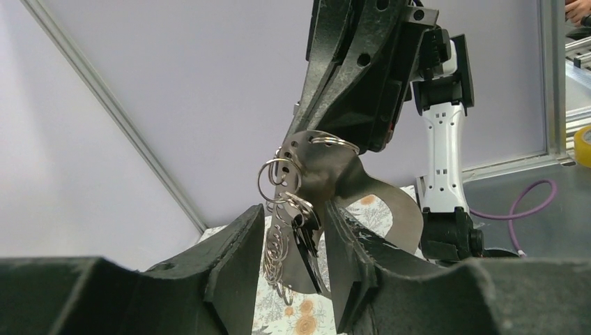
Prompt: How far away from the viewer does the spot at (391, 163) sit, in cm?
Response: Approximately 78.4 cm.

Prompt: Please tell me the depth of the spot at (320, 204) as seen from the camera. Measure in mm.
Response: The depth is 157 mm.

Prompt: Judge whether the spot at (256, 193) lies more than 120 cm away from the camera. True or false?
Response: false

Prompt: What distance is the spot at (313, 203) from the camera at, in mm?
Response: Somewhere near 156 mm.

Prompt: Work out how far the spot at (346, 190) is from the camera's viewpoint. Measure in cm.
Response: Estimated at 16.1 cm.

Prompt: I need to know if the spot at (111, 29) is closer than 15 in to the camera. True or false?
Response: false

